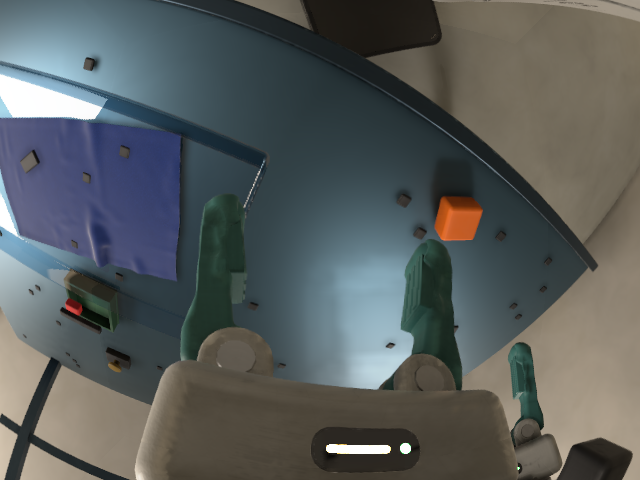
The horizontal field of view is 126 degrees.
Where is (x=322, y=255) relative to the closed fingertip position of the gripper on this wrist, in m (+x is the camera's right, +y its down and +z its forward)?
(-0.001, 0.026, 0.333)

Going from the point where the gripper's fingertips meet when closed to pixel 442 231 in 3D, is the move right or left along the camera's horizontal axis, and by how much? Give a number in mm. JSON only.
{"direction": "right", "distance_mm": 172}

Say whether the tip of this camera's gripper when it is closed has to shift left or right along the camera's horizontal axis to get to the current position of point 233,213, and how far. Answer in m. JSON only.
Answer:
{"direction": "left", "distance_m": 0.036}

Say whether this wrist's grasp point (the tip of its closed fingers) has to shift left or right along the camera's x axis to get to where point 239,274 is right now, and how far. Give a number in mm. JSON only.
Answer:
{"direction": "left", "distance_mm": 29}

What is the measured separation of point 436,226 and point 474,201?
70 mm

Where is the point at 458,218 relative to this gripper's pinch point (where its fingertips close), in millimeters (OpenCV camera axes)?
(190, -29, 252)

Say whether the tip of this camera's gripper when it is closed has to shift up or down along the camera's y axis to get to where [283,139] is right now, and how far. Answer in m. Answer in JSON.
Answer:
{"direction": "up", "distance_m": 0.124}

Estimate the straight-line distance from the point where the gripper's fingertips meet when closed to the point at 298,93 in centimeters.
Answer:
25.5

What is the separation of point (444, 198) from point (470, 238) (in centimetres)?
7.5

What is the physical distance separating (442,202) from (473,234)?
2.76 inches

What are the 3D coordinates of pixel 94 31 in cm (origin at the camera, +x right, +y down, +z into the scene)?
(-29.7, -27.4, 22.7)

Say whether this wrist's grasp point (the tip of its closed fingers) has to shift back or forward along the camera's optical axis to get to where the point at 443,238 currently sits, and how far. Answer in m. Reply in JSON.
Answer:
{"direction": "forward", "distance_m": 0.273}

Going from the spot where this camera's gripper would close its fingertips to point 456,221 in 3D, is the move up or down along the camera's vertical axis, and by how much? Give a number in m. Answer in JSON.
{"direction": "up", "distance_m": 0.025}

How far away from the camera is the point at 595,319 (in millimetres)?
1291

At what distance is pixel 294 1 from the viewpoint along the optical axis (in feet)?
2.703

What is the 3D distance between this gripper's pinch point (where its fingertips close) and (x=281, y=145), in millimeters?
260

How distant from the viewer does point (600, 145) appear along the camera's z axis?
1.112 meters

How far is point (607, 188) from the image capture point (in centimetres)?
128.3

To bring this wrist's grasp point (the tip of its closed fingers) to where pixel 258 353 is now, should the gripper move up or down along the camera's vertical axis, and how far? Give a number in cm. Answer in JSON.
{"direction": "down", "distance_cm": 2.8}

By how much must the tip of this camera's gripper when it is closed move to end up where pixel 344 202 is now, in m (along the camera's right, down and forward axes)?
(0.029, -0.051, 0.277)
